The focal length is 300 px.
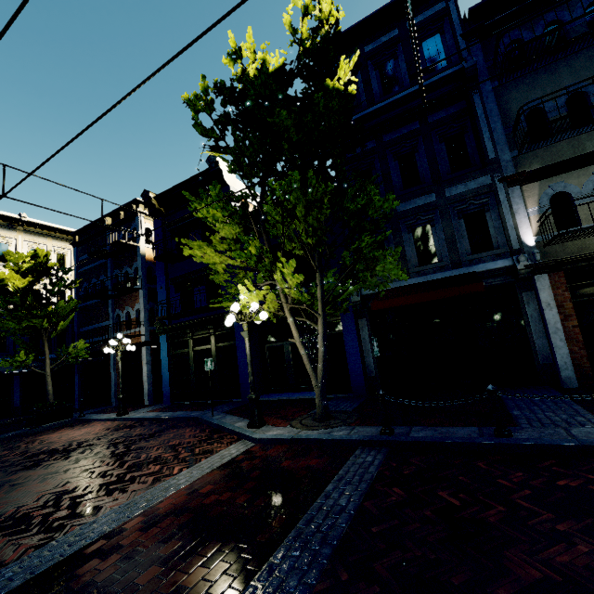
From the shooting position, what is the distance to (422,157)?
427 inches

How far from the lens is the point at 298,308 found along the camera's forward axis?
943cm

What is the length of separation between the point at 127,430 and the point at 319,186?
10612 millimetres

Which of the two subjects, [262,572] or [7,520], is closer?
[262,572]

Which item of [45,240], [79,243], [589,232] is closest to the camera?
[589,232]

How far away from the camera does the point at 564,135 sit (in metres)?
8.55

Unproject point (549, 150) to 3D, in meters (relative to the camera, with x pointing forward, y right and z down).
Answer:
(8.88, 7.56, -4.37)

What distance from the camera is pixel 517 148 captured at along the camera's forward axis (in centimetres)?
916

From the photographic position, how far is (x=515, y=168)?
9.25 metres

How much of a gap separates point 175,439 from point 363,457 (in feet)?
18.8

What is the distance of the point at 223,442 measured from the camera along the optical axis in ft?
24.9

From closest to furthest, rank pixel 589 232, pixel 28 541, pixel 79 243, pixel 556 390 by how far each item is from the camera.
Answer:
1. pixel 28 541
2. pixel 556 390
3. pixel 589 232
4. pixel 79 243

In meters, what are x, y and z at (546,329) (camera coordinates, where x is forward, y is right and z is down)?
(8.40, 7.05, 0.91)

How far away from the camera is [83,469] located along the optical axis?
6945 millimetres

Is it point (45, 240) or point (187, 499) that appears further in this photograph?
point (45, 240)

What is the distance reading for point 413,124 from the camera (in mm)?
10969

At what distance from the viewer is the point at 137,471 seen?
6.27 meters

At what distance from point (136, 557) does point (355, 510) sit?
2630 millimetres

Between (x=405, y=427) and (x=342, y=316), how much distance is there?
16.6 ft

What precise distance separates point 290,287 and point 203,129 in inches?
168

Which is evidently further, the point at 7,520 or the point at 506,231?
the point at 506,231

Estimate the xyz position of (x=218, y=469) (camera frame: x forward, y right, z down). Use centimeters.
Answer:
(579, -153, 335)

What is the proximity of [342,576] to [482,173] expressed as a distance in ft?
35.6
